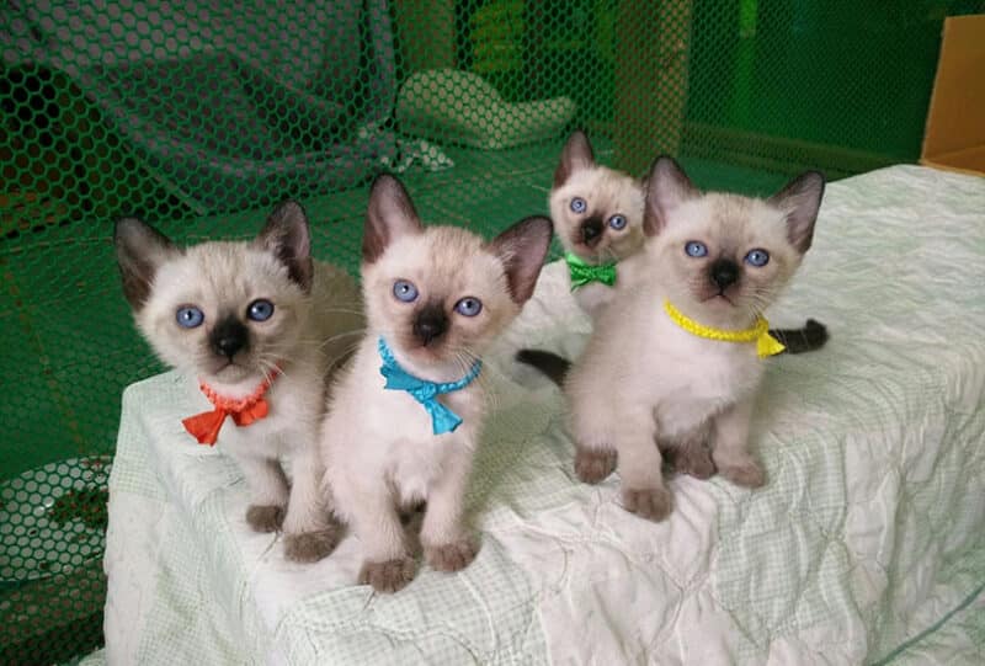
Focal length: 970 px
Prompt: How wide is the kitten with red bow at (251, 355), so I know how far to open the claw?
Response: around 92 mm

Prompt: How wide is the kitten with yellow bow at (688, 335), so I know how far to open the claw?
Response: around 92 mm

